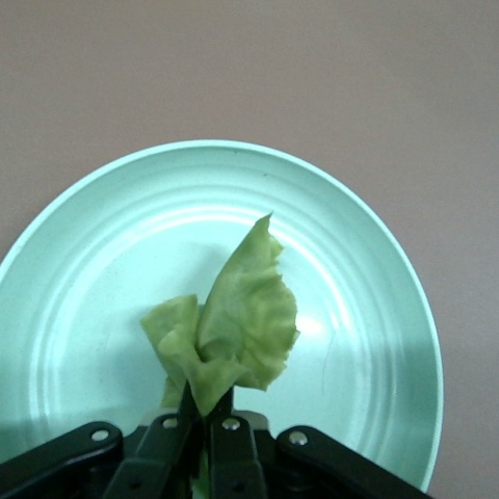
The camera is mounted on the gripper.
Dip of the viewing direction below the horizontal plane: 66 degrees
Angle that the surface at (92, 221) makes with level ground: 36 degrees
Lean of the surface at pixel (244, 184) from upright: 51 degrees
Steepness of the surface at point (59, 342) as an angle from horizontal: 17 degrees
